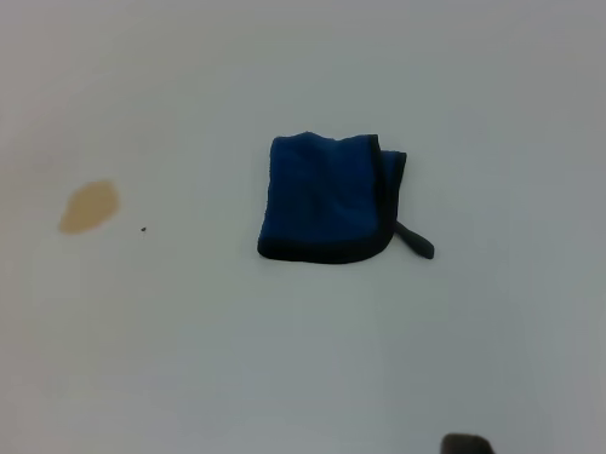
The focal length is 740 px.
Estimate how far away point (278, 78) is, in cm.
68.6
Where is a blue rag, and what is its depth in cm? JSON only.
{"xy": [333, 193], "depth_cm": 59.1}
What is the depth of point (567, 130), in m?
0.631
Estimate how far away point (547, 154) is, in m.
0.618
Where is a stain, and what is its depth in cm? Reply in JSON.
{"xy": [93, 202], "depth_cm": 61.6}
